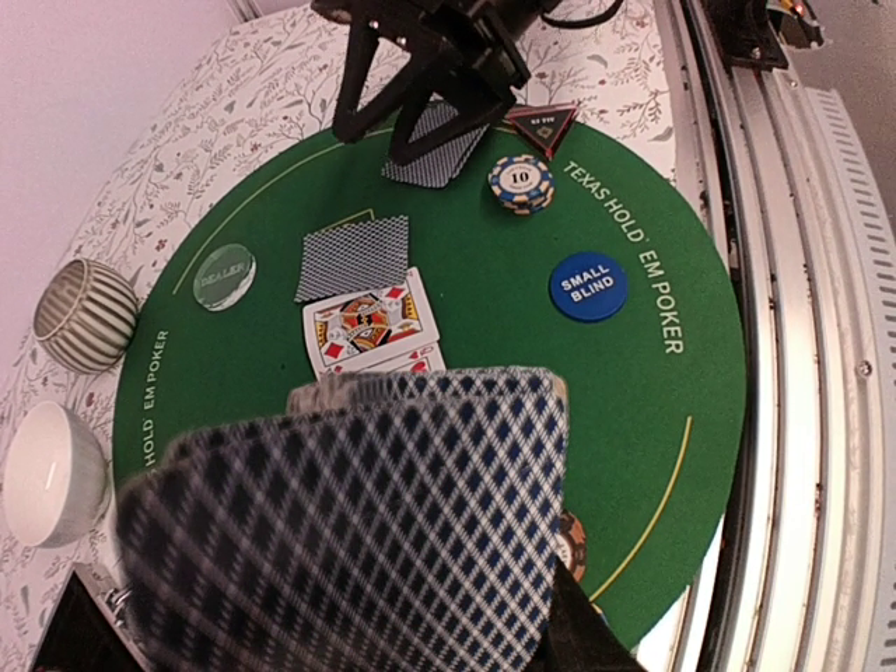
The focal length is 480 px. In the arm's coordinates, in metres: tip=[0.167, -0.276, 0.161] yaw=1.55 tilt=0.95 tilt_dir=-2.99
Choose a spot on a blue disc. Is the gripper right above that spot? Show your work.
Blue disc: at (590, 286)
Where the gripper would land: (445, 570)
Offset right in the image ≈ 0.054 m
Offset up in the image ≈ 0.155 m
Image right, in the arm's axes = (cos(yaw), sin(yaw)) = (cos(1.55), sin(1.55)) = (0.021, 1.000)
Image up, in the arm's axes = (-sin(yaw), cos(yaw)) = (-1.000, 0.021)
Move = offset right × image right + offset up × image up = 0.054 × (0.021, 1.000) + 0.155 × (-1.000, 0.021) = (-0.154, 0.057) m
Goal = tip + move = (0.167, -0.276) + (-0.154, 0.057) = (0.013, -0.219) m
Length of the move = √((-0.154)² + 0.057²) = 0.164 m
Lined up (within 0.02 m)? 0.164 ≥ 0.02, so no
